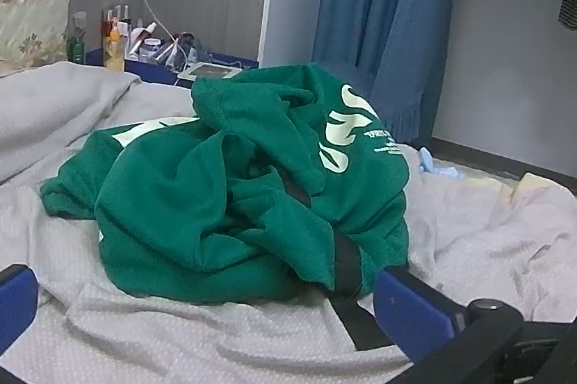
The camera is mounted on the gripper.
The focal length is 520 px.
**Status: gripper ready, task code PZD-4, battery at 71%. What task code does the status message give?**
PZD-4

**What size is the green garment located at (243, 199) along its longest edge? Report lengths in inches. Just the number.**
19.7

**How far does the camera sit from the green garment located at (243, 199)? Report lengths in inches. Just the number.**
22.8

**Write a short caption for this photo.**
Crumpled green garment on a bed

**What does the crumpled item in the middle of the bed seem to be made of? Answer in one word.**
Fabric

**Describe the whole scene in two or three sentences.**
A crumpled green garment with white printing and a black strip lies on a pale, textured bedspread. Blue and black gripper parts show at the lower left and right edges. Behind the bed are a blue container of bottles and other small items, a blue curtain and a grey wall.

